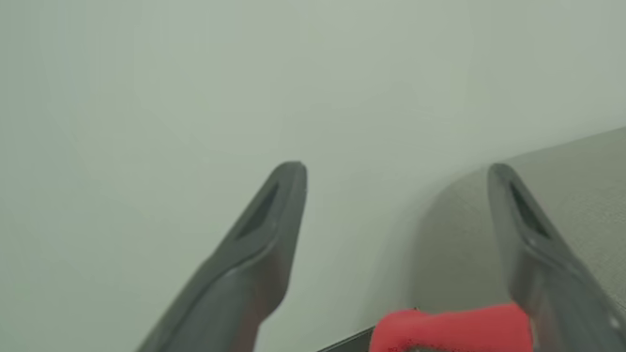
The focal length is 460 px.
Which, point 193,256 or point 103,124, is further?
point 193,256

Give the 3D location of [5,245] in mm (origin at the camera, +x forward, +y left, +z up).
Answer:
(531, 321, -73)

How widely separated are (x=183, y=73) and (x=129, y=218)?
181mm

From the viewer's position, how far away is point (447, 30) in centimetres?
64.2

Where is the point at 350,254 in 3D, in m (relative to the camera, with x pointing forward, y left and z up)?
(0.723, -0.062, -0.125)

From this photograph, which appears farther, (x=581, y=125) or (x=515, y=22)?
(x=581, y=125)

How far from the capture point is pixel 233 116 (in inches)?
22.54

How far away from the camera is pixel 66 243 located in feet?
1.819

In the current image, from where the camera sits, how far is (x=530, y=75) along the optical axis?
737 mm

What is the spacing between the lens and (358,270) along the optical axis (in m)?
0.743

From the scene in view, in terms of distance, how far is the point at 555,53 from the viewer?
73.9 centimetres

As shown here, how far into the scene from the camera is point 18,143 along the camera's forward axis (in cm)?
50.1

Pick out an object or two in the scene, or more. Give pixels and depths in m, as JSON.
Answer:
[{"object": "clothing", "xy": [465, 331], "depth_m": 0.145}]

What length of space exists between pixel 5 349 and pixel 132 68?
0.354 m

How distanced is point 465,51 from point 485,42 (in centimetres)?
4.3

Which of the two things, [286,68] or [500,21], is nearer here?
[286,68]

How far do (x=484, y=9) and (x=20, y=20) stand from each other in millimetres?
577

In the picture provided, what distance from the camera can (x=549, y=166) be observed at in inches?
27.34
